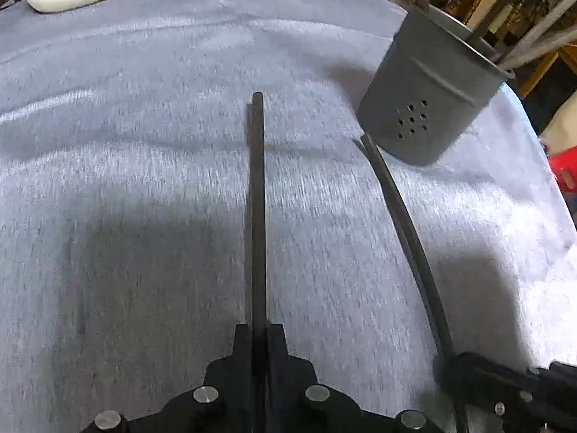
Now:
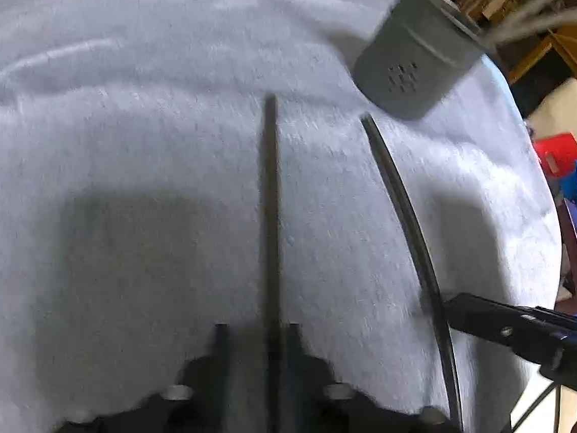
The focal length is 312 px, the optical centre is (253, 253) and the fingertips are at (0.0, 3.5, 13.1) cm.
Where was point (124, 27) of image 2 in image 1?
[109, 76]
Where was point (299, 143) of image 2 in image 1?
[295, 208]
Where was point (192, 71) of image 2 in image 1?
[176, 127]
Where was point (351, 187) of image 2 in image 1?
[356, 260]
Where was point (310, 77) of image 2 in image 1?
[311, 125]
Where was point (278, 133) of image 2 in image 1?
[269, 196]
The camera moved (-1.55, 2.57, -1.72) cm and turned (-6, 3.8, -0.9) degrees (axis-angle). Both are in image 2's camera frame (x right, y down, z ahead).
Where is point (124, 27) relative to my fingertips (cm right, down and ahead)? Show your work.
Match in image 1: (109, 76)
Lens distortion: too large to triangulate
Depth ≈ 17.9 cm
Right of the camera ≈ -10.0 cm
Down from the camera ≈ -17.5 cm
Offset = (right, down, depth) - fingertips = (-10.0, -17.5, 17.9) - (0.0, 3.5, 13.1) = (-10.0, -21.0, 4.8) cm
Would the fingertips close on that exact spot? no
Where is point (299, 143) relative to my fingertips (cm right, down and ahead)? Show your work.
Match in image 1: (295, 208)
Lens distortion: too large to triangulate
Depth ≈ 17.3 cm
Right of the camera ≈ 2.7 cm
Down from the camera ≈ -6.4 cm
Offset = (right, down, depth) - fingertips = (2.7, -6.4, 17.3) - (0.0, 3.5, 13.1) = (2.7, -9.9, 4.2) cm
Would the fingertips close on that exact spot? no
